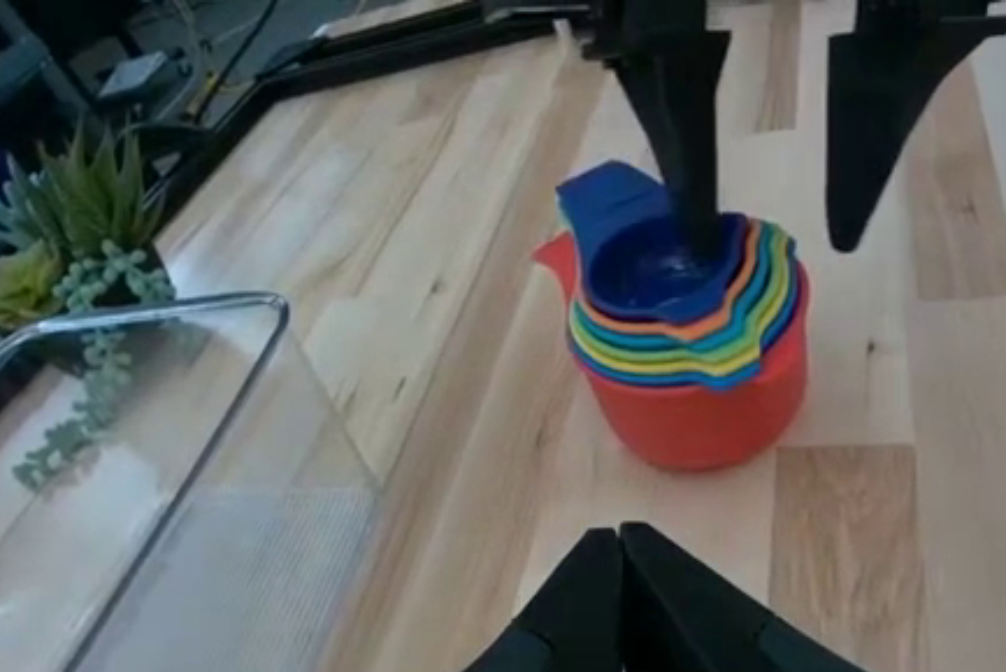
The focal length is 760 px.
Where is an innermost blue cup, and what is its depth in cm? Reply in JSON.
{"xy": [647, 282], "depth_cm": 26.2}
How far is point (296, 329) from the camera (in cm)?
43.3
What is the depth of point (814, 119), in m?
0.407
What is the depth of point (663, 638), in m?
0.077
